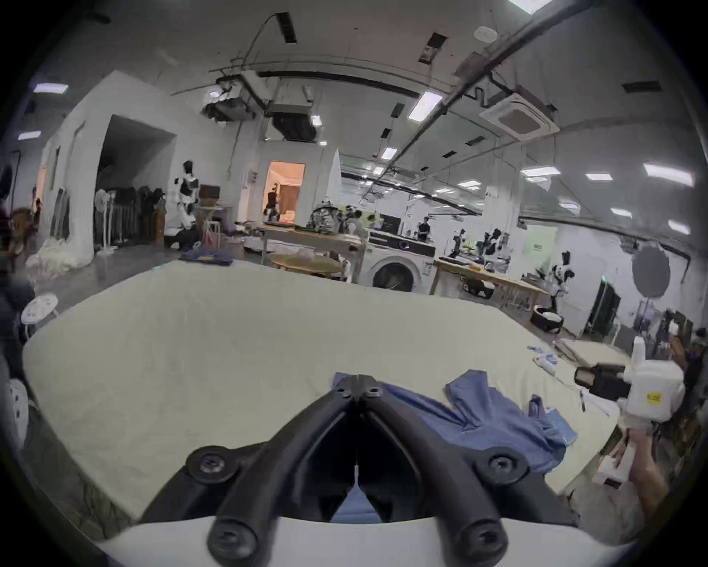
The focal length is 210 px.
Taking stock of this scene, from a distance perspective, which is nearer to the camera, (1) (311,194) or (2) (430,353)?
(2) (430,353)

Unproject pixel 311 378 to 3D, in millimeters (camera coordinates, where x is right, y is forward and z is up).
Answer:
(-93, 422, -205)

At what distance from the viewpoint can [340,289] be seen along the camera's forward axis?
1.021m

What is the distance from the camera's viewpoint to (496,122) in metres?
2.334

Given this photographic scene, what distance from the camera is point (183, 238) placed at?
2660 mm

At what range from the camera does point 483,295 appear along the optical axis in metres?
4.152

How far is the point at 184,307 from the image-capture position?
19.76 inches

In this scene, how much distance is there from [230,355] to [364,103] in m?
8.292

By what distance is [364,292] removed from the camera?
1064 millimetres

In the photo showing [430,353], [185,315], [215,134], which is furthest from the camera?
[215,134]

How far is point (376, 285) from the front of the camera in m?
1.755

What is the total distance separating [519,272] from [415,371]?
2300mm

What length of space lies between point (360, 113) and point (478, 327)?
8.617 m

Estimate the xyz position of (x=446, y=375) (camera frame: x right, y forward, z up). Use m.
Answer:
(0.259, 0.522, -0.260)

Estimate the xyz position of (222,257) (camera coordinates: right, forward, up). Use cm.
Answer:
(-69.4, 96.7, 14.0)

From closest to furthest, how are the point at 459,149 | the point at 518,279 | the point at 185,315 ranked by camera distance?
1. the point at 185,315
2. the point at 518,279
3. the point at 459,149

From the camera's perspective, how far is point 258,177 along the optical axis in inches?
221.56

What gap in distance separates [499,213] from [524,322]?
4.252 metres

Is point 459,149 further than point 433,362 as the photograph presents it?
Yes

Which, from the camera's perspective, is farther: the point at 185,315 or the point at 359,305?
the point at 359,305

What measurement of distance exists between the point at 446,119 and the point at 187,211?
25.862 feet

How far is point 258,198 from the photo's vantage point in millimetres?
5809

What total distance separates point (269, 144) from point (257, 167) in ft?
2.865
